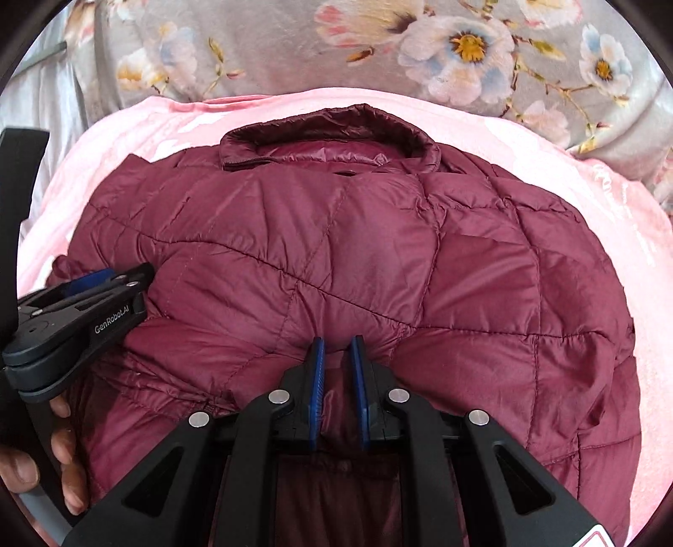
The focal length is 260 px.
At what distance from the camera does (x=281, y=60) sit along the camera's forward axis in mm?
341

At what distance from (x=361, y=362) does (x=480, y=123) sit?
462 millimetres

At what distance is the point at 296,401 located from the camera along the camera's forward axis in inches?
2.97

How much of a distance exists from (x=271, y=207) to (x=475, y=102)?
0.464m

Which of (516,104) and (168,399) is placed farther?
(516,104)

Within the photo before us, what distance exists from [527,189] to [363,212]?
139 millimetres

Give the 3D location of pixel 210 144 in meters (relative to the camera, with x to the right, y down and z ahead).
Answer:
(-0.190, -0.207, 0.317)

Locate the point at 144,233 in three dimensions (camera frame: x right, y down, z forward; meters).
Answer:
(-0.147, -0.038, 0.157)

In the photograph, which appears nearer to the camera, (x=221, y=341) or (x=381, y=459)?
(x=381, y=459)

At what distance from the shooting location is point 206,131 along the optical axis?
34.8 cm

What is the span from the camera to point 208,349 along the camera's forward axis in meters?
0.103

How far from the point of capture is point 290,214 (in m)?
0.137

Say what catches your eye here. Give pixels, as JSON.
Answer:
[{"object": "grey floral bedcover", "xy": [421, 55]}]

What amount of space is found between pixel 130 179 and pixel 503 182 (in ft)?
1.152

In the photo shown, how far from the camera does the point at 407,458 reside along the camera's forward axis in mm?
53

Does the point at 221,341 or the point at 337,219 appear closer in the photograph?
the point at 221,341

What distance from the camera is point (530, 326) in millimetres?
93

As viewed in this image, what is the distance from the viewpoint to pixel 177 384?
9.4cm
